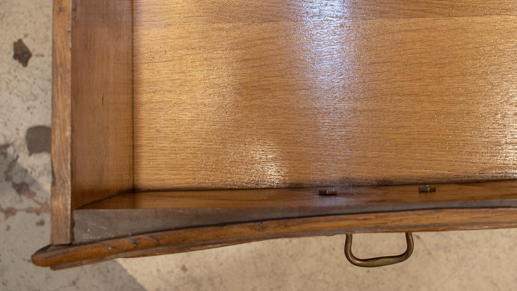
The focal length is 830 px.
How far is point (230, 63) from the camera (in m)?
0.73
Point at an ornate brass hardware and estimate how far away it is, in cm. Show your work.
Pixel: (378, 258)
Edge pixels: (345, 256), (412, 252)
Size in the image = sqrt((412 - 345)^2 + (256 - 252)^2) = 67 px
Actual size: about 6.5 cm
Distance from the camera = focal length * actual size / size in the image = 830 * 6.5 / 67 = 80.5 cm
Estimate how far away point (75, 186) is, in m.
0.61
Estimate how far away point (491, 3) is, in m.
0.74
